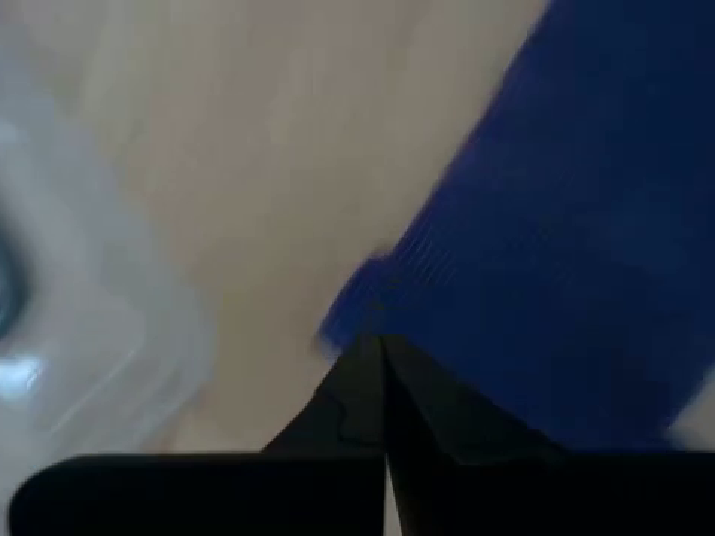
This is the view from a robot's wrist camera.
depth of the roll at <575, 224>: 14.0 centimetres
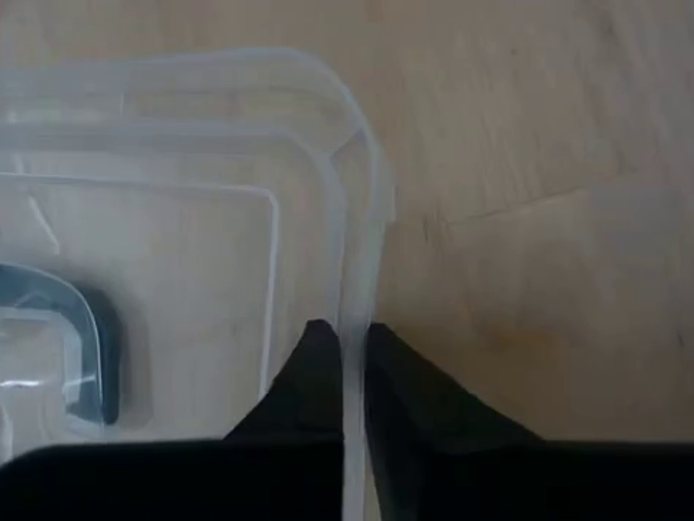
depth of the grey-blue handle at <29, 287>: 12.7 centimetres
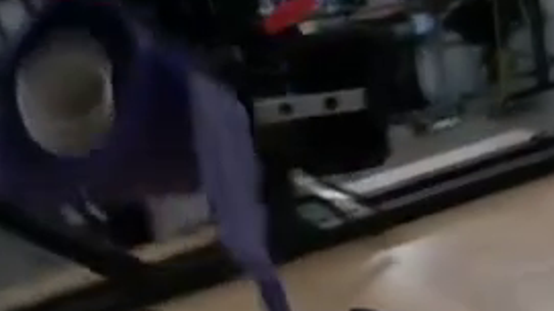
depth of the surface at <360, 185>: 79.4 centimetres
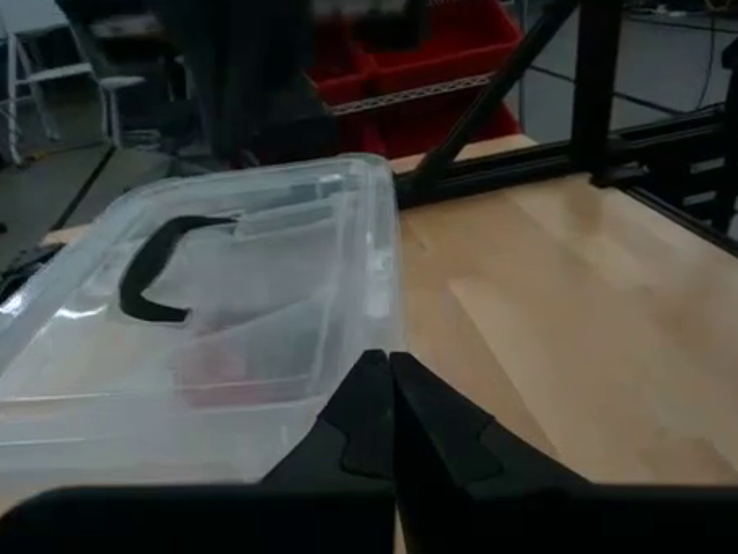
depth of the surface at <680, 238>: 51.3 centimetres
